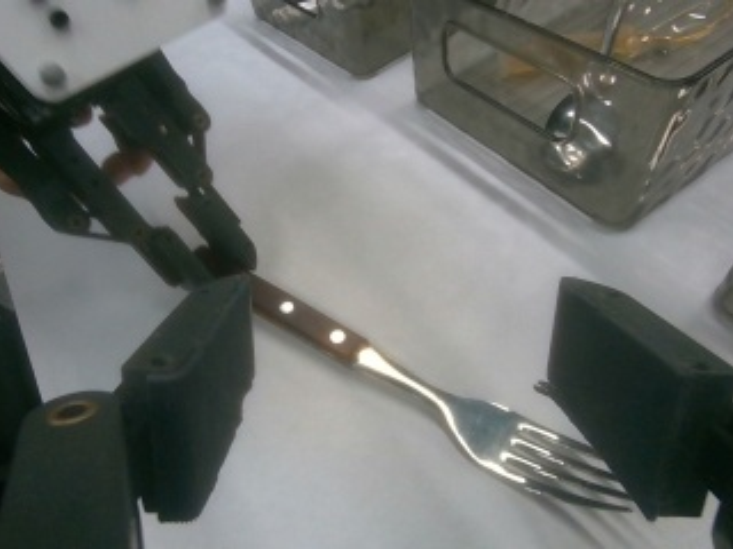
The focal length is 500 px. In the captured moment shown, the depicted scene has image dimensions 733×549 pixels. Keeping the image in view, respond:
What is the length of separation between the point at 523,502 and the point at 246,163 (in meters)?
0.23

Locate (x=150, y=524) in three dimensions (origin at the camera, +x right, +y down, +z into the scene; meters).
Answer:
(-0.078, 0.091, 0.178)

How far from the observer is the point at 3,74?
5.89 inches

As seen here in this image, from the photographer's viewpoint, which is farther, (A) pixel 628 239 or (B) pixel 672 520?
(A) pixel 628 239

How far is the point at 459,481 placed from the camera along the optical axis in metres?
0.17

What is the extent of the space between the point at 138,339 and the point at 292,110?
17.3cm

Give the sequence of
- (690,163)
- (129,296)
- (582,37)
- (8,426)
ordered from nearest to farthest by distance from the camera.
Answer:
(690,163)
(129,296)
(8,426)
(582,37)

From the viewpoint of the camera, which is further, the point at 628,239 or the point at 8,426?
the point at 8,426

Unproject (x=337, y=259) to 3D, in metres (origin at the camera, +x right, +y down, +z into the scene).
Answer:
(-0.014, -0.007, 0.240)

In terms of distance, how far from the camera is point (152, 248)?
0.20m

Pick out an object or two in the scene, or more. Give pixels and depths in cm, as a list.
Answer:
- prongs (541, 451): 17.5 cm

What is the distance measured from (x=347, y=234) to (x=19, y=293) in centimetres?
17.4

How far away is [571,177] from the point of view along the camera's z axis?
227 mm

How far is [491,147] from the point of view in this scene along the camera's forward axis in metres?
0.27

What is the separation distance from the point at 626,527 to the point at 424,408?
0.07m

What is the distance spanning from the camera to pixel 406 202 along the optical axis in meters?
0.26

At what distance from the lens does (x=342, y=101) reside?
0.32 m

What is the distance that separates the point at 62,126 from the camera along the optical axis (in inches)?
6.47
